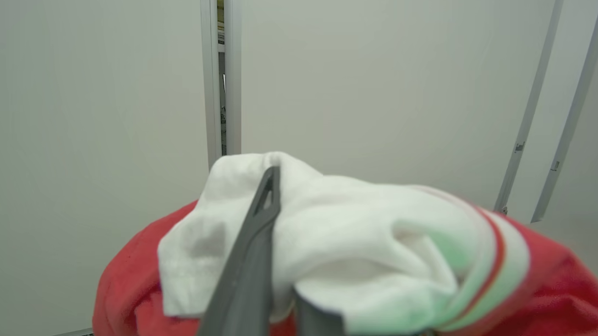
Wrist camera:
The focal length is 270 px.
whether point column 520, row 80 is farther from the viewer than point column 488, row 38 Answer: Yes
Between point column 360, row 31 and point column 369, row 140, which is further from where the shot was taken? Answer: Point column 369, row 140
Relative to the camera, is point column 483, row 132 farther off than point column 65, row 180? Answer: Yes
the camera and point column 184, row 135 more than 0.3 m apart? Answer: Yes
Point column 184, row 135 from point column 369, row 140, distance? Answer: Approx. 0.470 m
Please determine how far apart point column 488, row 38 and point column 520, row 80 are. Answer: Approx. 0.228 m
